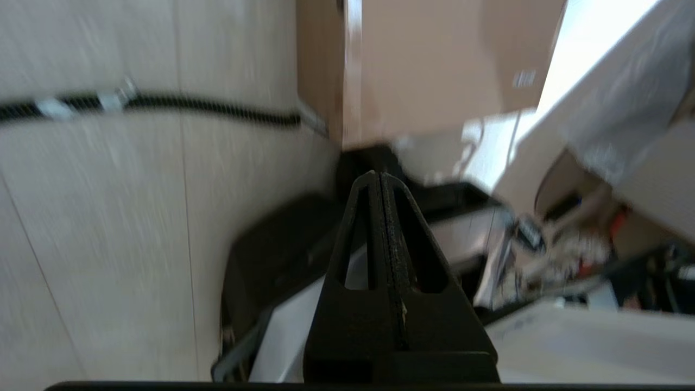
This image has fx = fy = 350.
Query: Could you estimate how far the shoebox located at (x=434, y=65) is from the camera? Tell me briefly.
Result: 0.433 m, roughly.
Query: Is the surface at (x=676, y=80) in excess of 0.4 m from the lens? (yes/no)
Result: yes
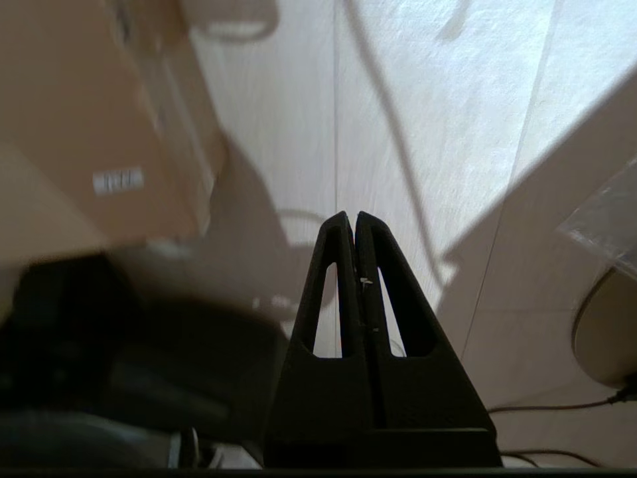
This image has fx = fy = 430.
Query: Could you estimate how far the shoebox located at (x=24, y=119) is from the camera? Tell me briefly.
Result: 0.292 m, roughly.
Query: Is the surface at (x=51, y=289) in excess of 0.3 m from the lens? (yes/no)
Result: yes
